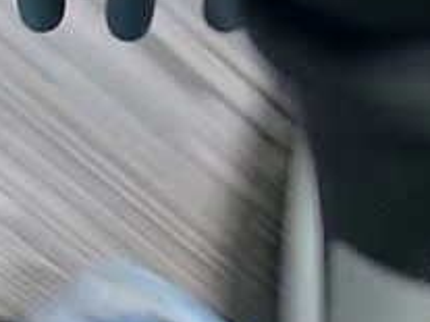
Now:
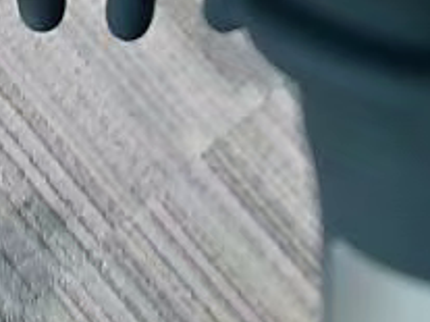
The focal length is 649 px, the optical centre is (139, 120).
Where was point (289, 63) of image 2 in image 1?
on the gripper
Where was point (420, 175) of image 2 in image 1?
on the gripper
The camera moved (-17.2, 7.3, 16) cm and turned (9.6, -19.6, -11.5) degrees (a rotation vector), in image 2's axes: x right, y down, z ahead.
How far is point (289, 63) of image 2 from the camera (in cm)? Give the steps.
In image 1: it moves with the camera, so can't triangulate
Estimated depth: about 6.9 cm
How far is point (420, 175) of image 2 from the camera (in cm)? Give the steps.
In image 1: it moves with the camera, so can't triangulate
Estimated depth: about 6.2 cm
